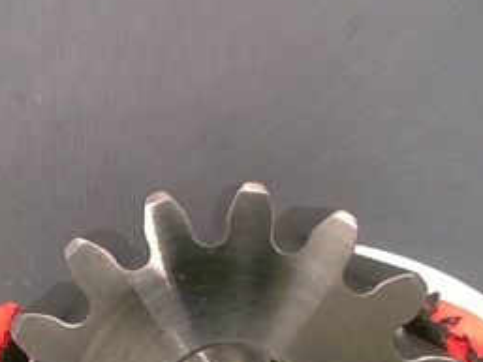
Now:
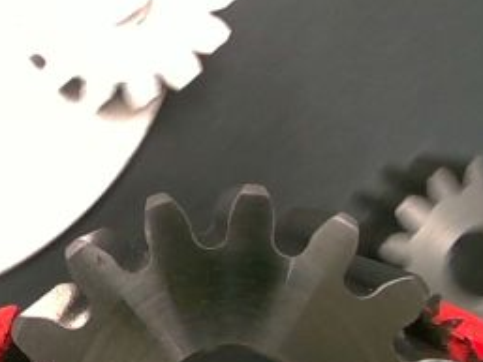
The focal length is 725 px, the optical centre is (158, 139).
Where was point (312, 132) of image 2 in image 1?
out of view
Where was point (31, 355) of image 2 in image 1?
on the gripper
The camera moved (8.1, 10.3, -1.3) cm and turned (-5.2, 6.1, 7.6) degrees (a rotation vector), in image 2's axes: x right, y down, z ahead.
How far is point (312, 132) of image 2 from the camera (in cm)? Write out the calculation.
In image 1: out of view, so can't triangulate
Estimated depth ≈ 16.4 cm
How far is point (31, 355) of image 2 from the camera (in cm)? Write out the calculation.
In image 1: it moves with the camera, so can't triangulate
Estimated depth ≈ 7.6 cm
